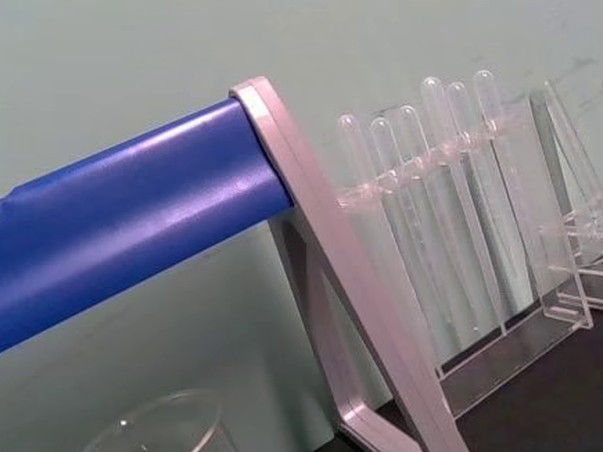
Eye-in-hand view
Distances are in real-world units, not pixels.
- the spot at <333, 143> / the spot at <168, 448> distance: 11.6 inches
- the spot at <526, 379> / the spot at <203, 190> distance: 13.1 inches
- the spot at <164, 387> / the spot at <492, 381> distance: 11.2 inches
- distance camera to the spot at <526, 379>: 18.1 inches
- depth offset the spot at <333, 143> relative to the spot at <203, 190>: 8.6 inches
